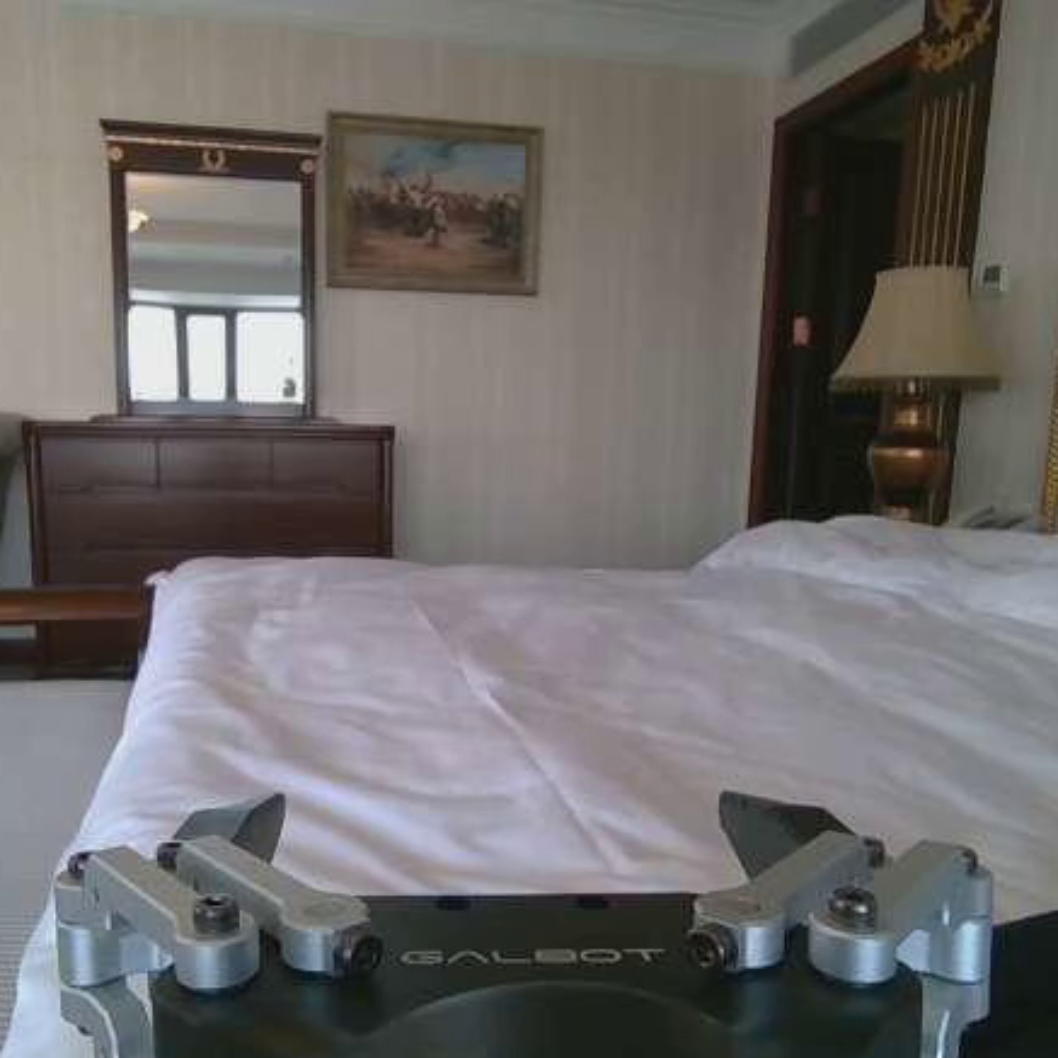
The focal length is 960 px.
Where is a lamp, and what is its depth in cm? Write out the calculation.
Pixel: (918, 349)
Opposite edges: (874, 483), (961, 270)
Span in the image = sqrt((961 - 874)**2 + (483 - 270)**2) = 230 px
Physical span ~ 59.3 cm
Depth = focal length * physical span / span in the image = 960 * 59.3 / 230 = 247.5 cm
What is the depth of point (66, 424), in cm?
293.7
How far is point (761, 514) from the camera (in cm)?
388.9
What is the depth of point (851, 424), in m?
3.71
